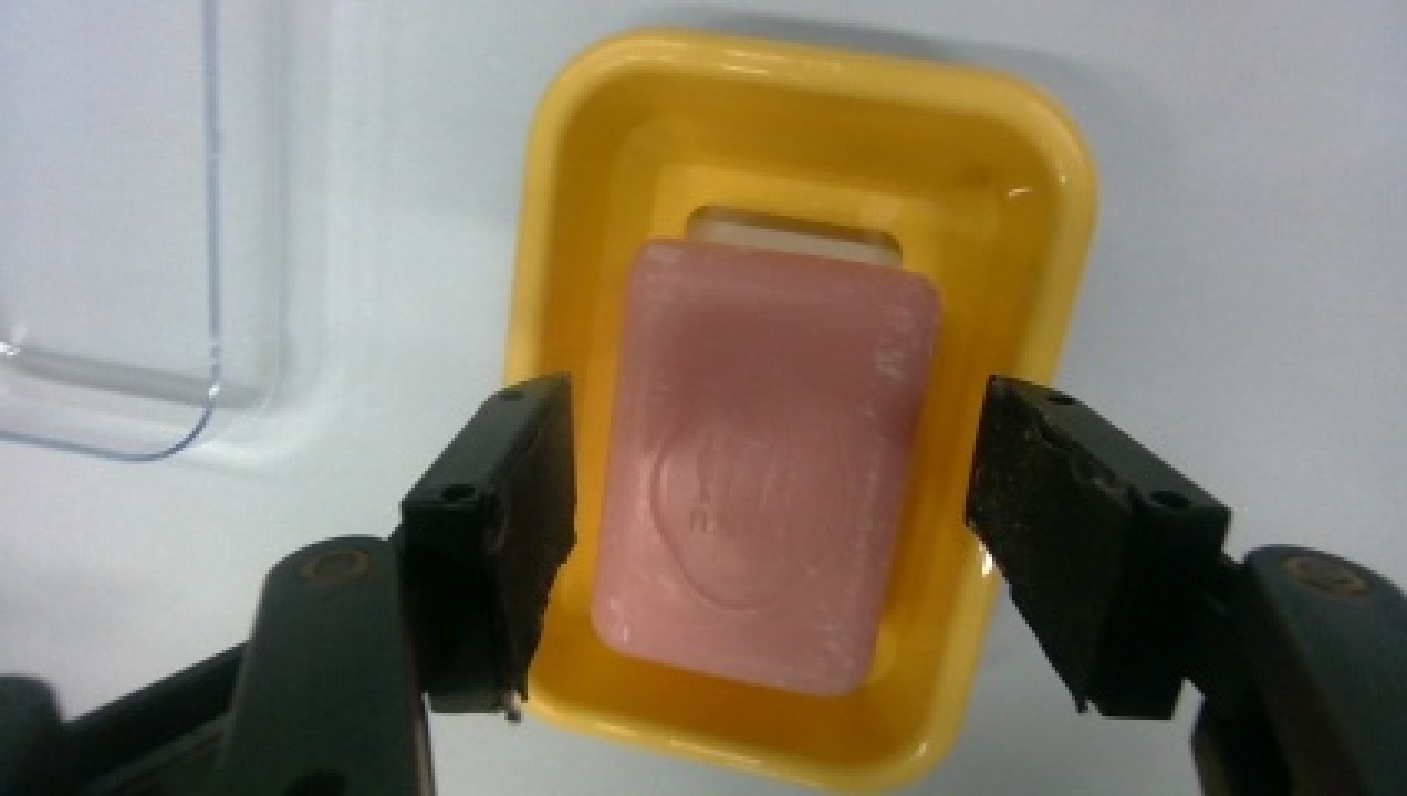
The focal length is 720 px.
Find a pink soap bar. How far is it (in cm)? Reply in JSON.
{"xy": [778, 339], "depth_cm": 11.1}
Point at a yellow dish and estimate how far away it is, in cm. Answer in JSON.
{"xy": [910, 150], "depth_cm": 12.5}
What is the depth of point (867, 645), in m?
0.126
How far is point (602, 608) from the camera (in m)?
0.131
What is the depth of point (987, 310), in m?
0.129
